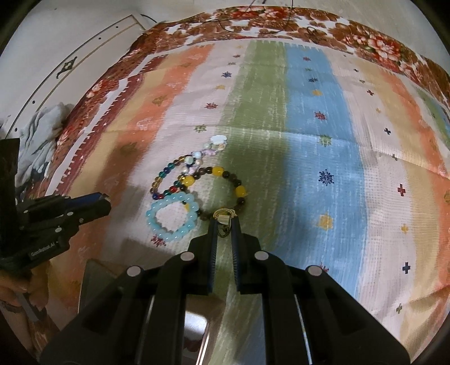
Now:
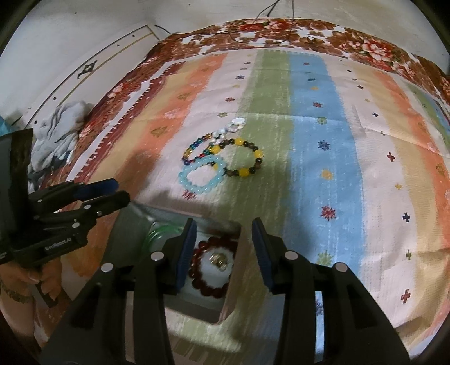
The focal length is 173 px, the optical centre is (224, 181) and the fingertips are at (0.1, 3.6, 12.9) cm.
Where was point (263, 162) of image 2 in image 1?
[247, 204]
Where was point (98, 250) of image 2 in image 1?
[77, 284]
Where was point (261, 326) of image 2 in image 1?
out of view
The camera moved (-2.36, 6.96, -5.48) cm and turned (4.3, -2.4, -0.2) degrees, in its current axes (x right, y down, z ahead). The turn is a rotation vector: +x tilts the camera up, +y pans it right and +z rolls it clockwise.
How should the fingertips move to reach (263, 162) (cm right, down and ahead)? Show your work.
Same point in image 1: (247, 204)
Lens distortion: small
With the camera's turn undone = (247, 204) rotated by (-4.3, 2.4, 0.2) degrees = (255, 218)
Parallax in y = 218 − 162 = 56 px
Pixels from centre = 218 − 181 = 37 px
Depth = (focal length × move down − pixels from centre × move ahead) ÷ parallax = (173 × 6.96 − 37 × (-5.48)) ÷ 56 = (1204.08 − (-202.76)) ÷ 56 = 1406.84 ÷ 56 = 25.1 cm
Right of the camera = (x − centre x) × depth ÷ focal length = (263 − 224) × 25.1 ÷ 173 = 5.7 cm
Down from the camera = (y − centre y) × depth ÷ focal length = (162 − 181) × 25.1 ÷ 173 = -2.8 cm
Offset = (right, down, depth) − fingertips = (5.7, -2.8, 25.1) − (0.1, 3.6, 12.9) = (5.6, -6.4, 12.2) cm
Is that point where the fingertips would close? no
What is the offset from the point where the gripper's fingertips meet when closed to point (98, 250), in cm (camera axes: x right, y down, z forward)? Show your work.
Same point in image 1: (77, 284)
Lens distortion: too large to triangulate
Estimated depth ≈ 22.1 cm
Right of the camera ≈ -21.9 cm
Down from the camera ≈ 11.8 cm
Offset = (right, down, depth) − fingertips = (-21.9, 11.8, 22.1) − (0.1, 3.6, 12.9) = (-22.0, 8.2, 9.2) cm
Is that point where the fingertips would close? no
